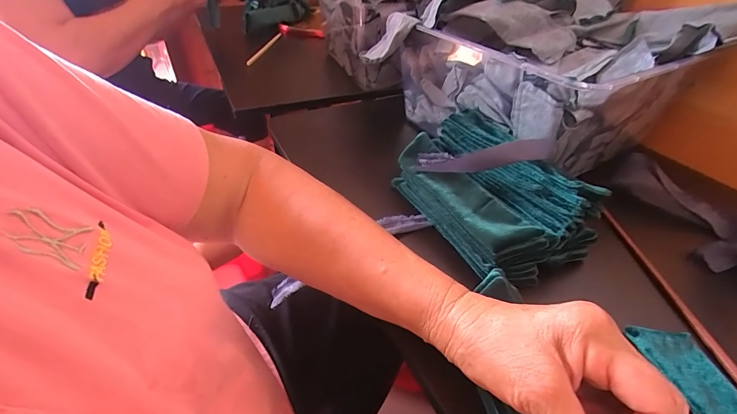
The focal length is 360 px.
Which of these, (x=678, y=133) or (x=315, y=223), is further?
(x=678, y=133)

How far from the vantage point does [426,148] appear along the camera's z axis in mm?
404

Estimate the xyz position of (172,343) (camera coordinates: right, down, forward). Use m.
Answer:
(-0.106, 0.074, 0.192)

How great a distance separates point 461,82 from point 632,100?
7.10 inches

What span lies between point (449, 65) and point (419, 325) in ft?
1.12

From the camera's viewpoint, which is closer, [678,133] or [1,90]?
[1,90]

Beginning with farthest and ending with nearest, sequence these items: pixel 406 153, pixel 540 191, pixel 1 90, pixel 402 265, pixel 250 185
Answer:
pixel 406 153 > pixel 540 191 > pixel 250 185 > pixel 402 265 > pixel 1 90

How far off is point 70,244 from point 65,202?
0.078 ft

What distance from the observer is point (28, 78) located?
180mm

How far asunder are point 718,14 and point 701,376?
41.3 centimetres

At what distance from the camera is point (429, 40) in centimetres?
45.4

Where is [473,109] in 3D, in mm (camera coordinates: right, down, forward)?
(128, -118, 433)

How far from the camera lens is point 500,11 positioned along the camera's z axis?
418 millimetres

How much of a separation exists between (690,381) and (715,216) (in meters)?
0.26

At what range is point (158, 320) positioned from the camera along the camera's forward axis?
191mm

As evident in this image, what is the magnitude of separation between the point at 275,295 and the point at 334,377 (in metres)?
0.20

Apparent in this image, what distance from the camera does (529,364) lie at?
0.621 ft

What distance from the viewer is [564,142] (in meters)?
0.36

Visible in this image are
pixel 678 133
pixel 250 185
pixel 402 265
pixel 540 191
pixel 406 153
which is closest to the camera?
pixel 402 265

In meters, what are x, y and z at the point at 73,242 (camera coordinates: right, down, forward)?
(-0.139, 0.017, 0.168)

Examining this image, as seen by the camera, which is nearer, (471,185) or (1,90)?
(1,90)

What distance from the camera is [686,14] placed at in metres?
0.43

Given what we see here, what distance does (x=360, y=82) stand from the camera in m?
0.65
